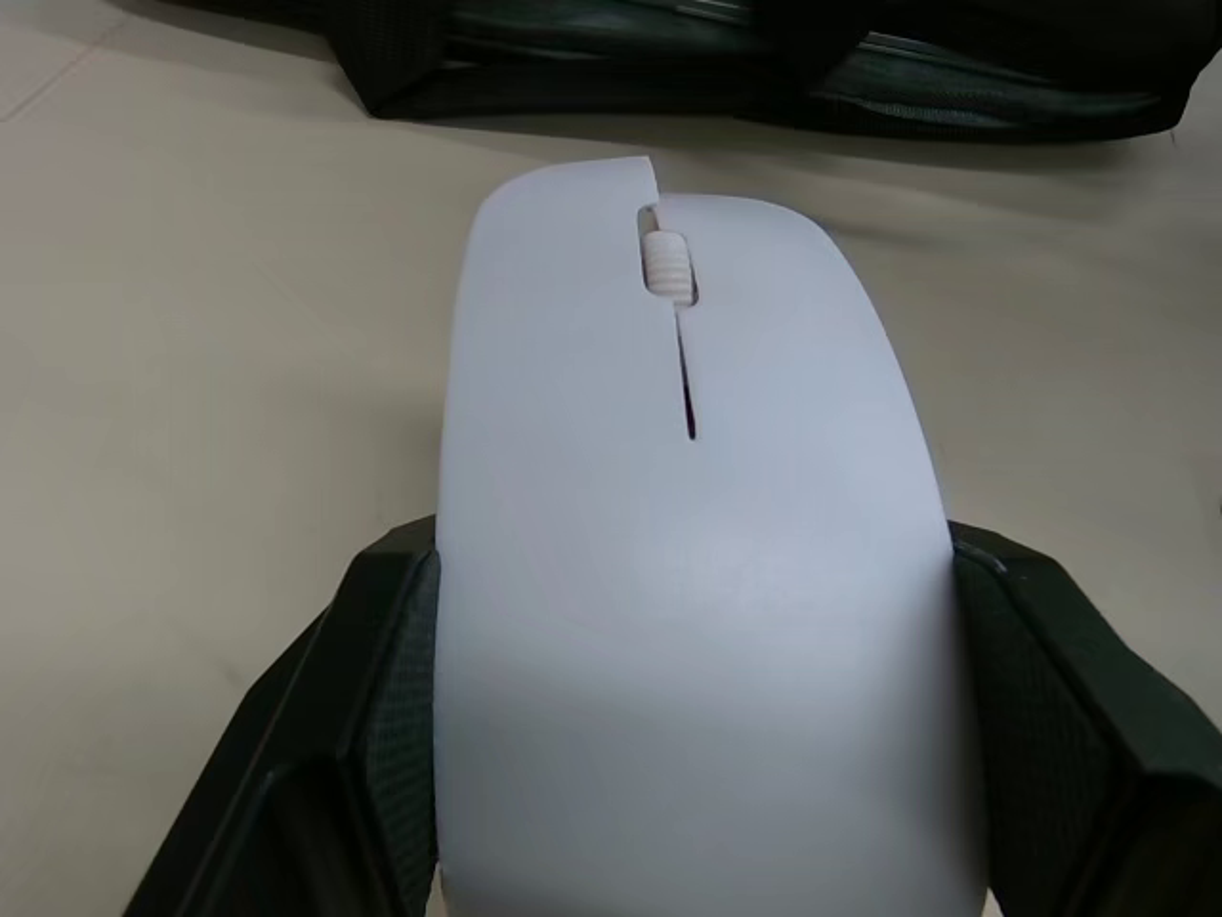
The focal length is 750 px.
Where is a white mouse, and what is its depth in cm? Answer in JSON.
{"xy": [701, 707], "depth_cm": 7.0}
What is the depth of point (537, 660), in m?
0.07
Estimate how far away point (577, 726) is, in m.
0.07
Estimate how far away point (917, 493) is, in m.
0.08
